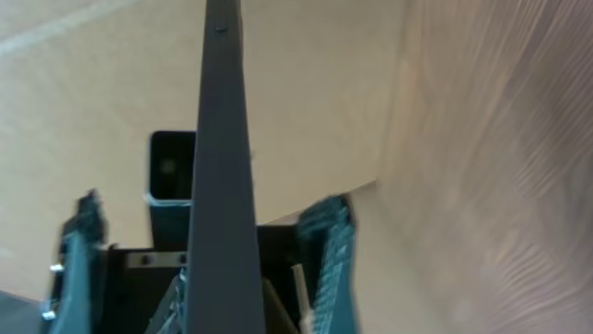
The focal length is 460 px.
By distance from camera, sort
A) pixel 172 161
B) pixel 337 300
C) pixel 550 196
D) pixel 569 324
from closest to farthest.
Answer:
1. pixel 337 300
2. pixel 172 161
3. pixel 550 196
4. pixel 569 324

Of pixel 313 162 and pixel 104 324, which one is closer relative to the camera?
pixel 104 324

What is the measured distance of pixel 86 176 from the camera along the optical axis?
59.4 cm

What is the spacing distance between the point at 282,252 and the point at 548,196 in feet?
1.066

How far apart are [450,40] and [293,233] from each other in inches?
13.24

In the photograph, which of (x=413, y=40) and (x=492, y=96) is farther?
(x=413, y=40)

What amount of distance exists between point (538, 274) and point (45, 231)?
66.5cm

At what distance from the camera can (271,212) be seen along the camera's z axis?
36.69 inches

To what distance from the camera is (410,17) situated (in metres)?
0.548

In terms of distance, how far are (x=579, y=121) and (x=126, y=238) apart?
68.7cm

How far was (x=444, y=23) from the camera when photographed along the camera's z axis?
0.486m

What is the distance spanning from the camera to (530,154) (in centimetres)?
45.7

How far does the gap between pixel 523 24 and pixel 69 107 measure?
442 mm

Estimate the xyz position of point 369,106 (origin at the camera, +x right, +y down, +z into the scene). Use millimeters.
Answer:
(110, -94, 720)

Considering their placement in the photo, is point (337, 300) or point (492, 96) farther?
point (492, 96)

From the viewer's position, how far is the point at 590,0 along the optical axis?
0.316 meters

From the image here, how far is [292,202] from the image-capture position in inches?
36.47

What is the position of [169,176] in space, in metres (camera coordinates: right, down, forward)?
(-0.072, 0.006, 0.254)

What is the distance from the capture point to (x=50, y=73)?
0.424 m

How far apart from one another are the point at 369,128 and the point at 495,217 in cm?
26.3

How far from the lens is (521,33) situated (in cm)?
38.9

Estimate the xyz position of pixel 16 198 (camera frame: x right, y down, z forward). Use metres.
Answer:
(-0.375, 0.043, 0.572)

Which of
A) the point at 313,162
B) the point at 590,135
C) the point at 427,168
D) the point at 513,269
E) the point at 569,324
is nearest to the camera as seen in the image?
the point at 590,135
